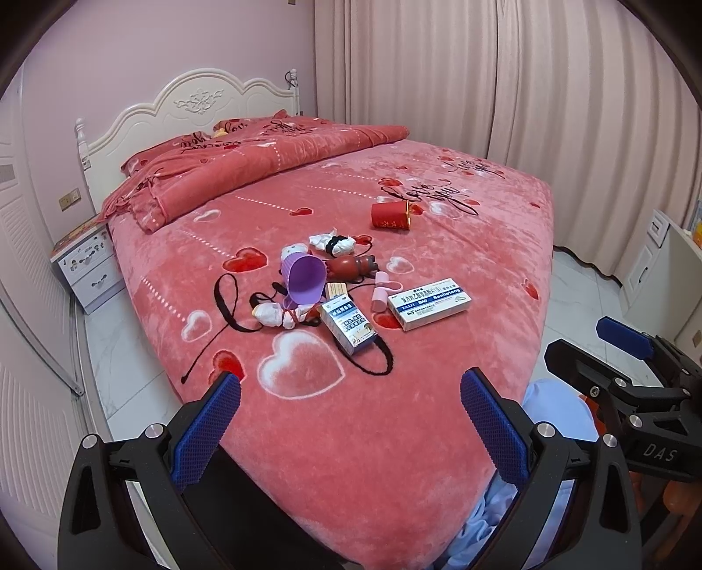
depth of pixel (207, 112)
Answer: 143.1 cm.
Is the camera more than 20 cm away from pixel (440, 306)? Return a boolean.
Answer: True
distance camera pixel (367, 261)
Answer: 43.2 cm.
Pixel (440, 306) is how far from pixel (347, 308)?
Answer: 12.9 cm.
What's the depth of pixel (370, 303) in this frame?
Answer: 39.8 cm.
What's the range from the camera to pixel (347, 308)?
Answer: 33.0 cm.
How much farther away does pixel (262, 254) sit than pixel (476, 314)?
Answer: 12.7 cm.
Please give distance of pixel (367, 261) from pixel (476, 314).
Answer: 19.2 cm.
